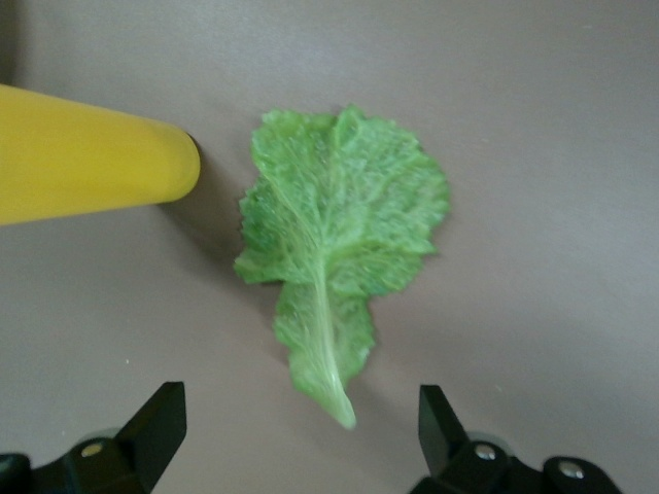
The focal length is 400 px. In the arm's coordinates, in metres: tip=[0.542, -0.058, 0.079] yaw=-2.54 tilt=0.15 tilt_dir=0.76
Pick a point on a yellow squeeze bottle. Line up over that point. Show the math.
Yellow squeeze bottle: pixel (74, 159)
Where the gripper would land: (327, 341)
Gap right in the picture ≈ -0.078 m
Gap up in the picture ≈ 0.095 m
Picture right, in the arm's axes = (cos(yaw), sin(yaw)) = (cos(-2.54), sin(-2.54)) = (-0.824, -0.566)
Picture up, in the arm's axes = (-sin(yaw), cos(yaw)) = (0.566, -0.824)
Move = gap right × picture right + gap up × picture up = -0.078 × (-0.824, -0.566) + 0.095 × (0.566, -0.824) = (0.118, -0.034) m
Target = tip + move = (0.542, -0.058) + (0.118, -0.034) = (0.660, -0.092) m
Length of the move = √(0.118² + (-0.034)²) = 0.123 m
Lined up before the move (within 0.02 m)? 0.123 ≥ 0.02, so no
